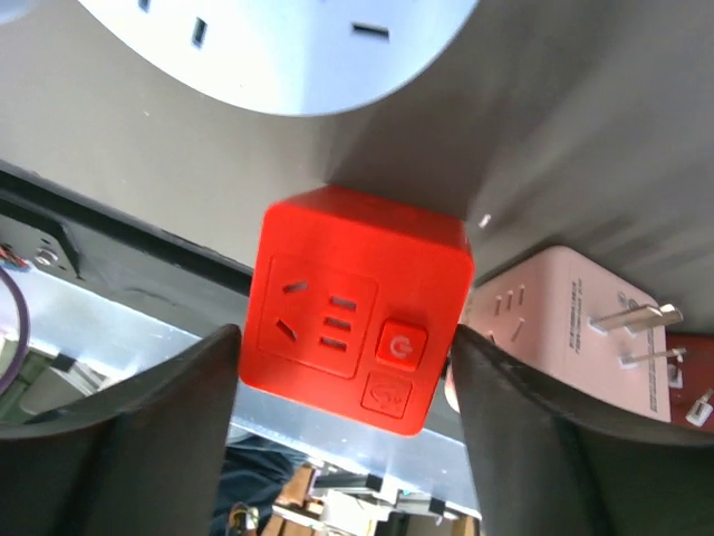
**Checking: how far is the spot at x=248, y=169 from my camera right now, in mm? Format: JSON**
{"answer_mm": 179}

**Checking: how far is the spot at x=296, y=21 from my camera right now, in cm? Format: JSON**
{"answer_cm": 8.7}

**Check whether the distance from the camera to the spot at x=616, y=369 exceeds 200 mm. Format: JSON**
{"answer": false}

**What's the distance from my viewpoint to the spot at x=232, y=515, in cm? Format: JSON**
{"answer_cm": 103.8}

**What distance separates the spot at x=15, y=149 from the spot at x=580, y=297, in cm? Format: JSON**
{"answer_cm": 27.3}

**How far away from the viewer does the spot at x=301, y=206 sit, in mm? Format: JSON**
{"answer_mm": 123}

